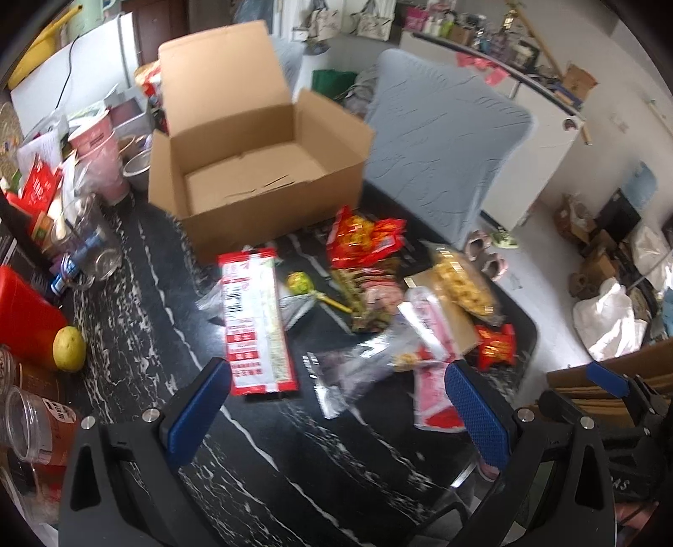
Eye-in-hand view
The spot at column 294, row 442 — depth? about 20.9 cm
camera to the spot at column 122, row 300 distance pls about 25.7 cm
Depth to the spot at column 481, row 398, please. about 7.6 cm
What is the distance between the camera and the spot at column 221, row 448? about 19.5 cm
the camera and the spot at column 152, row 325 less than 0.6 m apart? yes
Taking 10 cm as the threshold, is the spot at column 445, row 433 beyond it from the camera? yes
